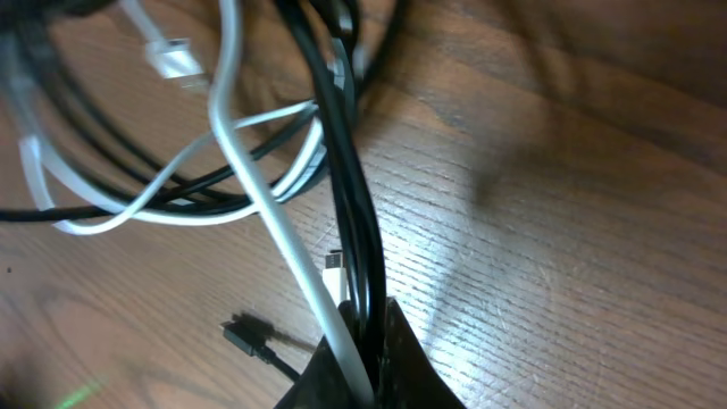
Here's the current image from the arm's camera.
Input: Is point x=492, y=148 farther from the camera than point x=397, y=284, or is it the other way around?
Output: Point x=397, y=284
Input: Is point x=437, y=131 farther from the camera than point x=113, y=118, or is it the other way around?
Output: Point x=113, y=118
Input: How far back from the lens is point x=660, y=255? Roughly is fine.
Output: 109 millimetres
Input: At what distance from the camera does point x=593, y=232 appear? Roughly is fine.
Output: 116 millimetres
Input: Work out how far point x=593, y=232 is from point x=437, y=131. Roughly is fine.
Output: 60 millimetres
